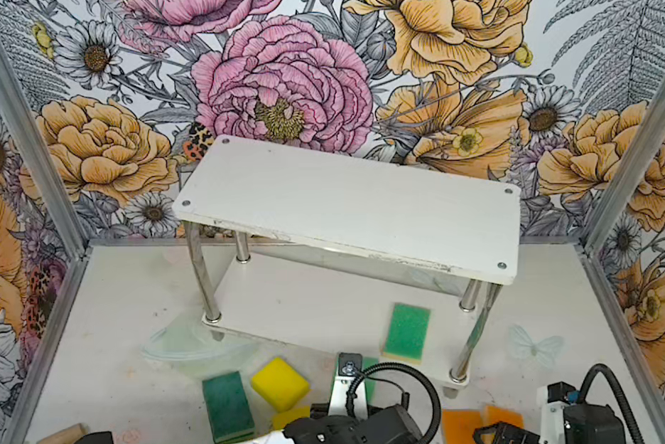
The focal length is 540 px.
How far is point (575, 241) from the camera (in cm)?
129.5
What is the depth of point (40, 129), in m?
1.06
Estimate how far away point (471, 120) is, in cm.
105.6
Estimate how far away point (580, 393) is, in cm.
72.9
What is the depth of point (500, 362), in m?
1.05
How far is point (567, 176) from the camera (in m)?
1.16
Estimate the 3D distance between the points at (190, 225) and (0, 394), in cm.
49.8
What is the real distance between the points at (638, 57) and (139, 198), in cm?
101.8
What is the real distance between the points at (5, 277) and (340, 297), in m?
0.63
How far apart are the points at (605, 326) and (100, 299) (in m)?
1.05
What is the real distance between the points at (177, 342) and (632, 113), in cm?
99.3
